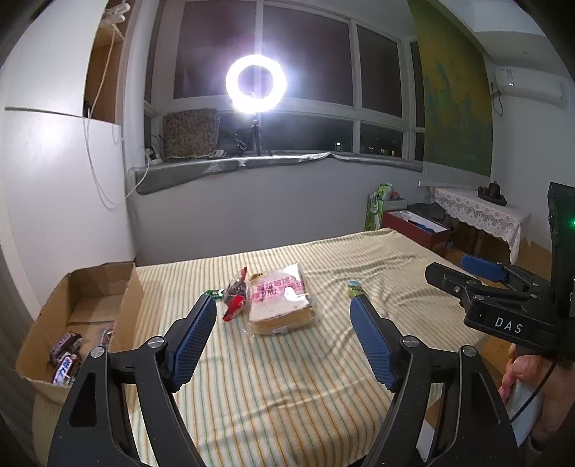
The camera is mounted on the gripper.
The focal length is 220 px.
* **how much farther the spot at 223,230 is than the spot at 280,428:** 72.9 cm
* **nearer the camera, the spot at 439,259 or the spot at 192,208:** the spot at 439,259
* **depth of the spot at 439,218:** 97.6 cm
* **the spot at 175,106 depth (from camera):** 117.7 cm
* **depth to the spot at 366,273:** 40.4 cm
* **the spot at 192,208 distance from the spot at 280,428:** 80.0 cm
